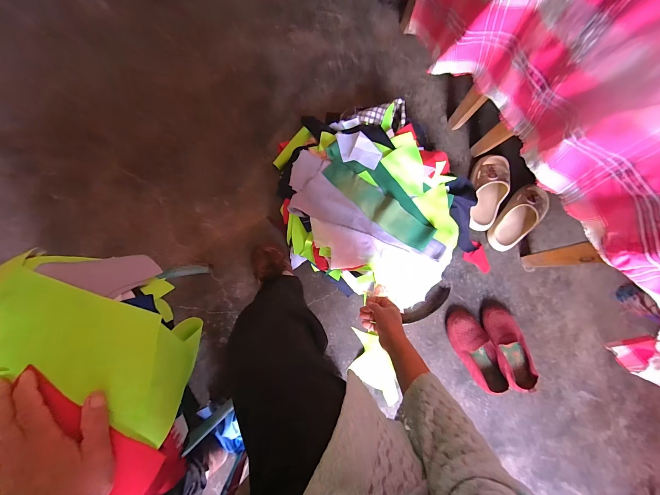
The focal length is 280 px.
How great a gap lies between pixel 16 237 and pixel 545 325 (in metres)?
1.416

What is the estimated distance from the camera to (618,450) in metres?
0.740

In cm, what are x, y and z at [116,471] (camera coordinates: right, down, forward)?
(-22.0, 23.1, 29.2)

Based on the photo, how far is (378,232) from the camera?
693mm

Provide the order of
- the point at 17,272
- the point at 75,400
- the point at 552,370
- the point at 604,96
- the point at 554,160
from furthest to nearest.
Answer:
the point at 552,370 > the point at 554,160 > the point at 604,96 > the point at 17,272 > the point at 75,400

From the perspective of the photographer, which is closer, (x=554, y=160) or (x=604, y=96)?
(x=604, y=96)

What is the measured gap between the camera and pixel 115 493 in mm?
293

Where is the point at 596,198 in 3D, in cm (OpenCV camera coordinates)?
(40.7, -7.5, 43.4)

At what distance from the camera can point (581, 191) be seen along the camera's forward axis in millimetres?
452

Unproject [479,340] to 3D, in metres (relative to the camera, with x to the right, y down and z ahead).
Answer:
(0.383, 0.239, 0.727)

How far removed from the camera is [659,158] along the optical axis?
0.358 m

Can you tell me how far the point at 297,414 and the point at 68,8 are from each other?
1.267 m

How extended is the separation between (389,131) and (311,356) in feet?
1.948

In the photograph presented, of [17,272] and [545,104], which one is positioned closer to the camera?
[17,272]

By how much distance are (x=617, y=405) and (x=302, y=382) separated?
3.028 feet

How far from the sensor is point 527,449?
734 millimetres

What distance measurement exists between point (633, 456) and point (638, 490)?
8.3 centimetres

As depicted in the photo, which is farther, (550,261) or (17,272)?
(550,261)

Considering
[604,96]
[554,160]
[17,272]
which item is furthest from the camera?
[554,160]

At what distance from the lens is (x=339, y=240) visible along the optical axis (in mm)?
700

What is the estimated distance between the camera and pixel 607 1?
1.139 feet

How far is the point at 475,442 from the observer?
34.5 cm

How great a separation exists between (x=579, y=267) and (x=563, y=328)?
17.9cm
